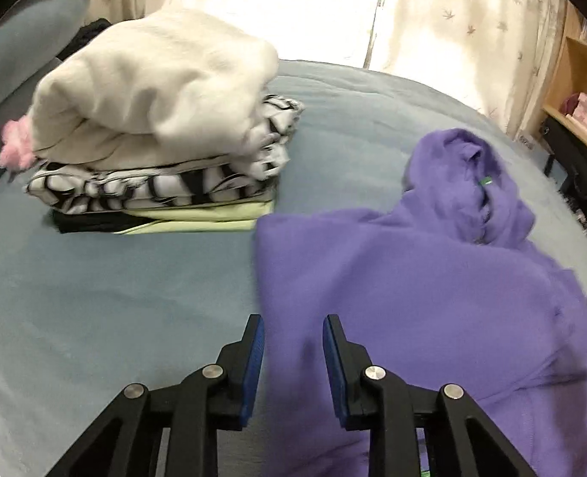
<question>Is the grey-blue bedcover @ (100, 292) at less than 90 millimetres from the camera?
[a] Yes [b] No</question>
<answer>b</answer>
<question>Is the hood @ (475, 181) at less than 700 millimetres from the camera?
[a] No [b] Yes</question>
<answer>b</answer>
<question>Is the purple hoodie @ (419, 275) at less than 390 millimetres from the camera?
[a] Yes [b] No</question>
<answer>a</answer>
<question>Is the surface at (475, 119) at less than 420 millimetres from the camera?
[a] Yes [b] No</question>
<answer>b</answer>
